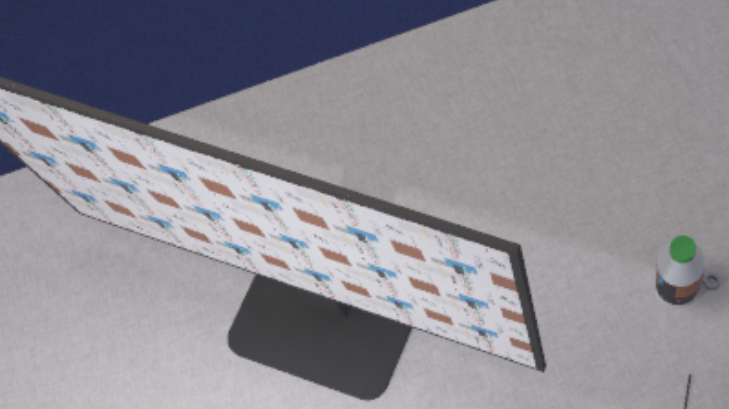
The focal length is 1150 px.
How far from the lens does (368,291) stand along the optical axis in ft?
4.132

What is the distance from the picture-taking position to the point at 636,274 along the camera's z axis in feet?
4.673

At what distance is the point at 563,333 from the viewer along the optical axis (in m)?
1.414

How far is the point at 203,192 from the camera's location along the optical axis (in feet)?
3.816

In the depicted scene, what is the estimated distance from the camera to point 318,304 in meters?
1.461

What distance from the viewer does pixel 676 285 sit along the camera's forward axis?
1.320 metres

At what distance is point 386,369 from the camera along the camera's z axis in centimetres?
143.2

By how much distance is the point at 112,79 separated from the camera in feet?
8.416
